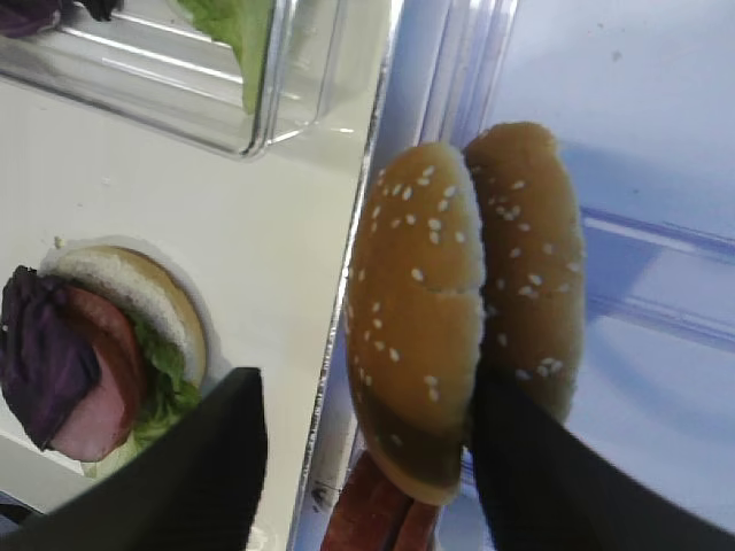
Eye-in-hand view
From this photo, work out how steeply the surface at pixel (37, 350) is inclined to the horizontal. 24°.
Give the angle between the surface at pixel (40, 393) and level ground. 2°.
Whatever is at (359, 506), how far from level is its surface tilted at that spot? 55°.
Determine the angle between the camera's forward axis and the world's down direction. 27°.
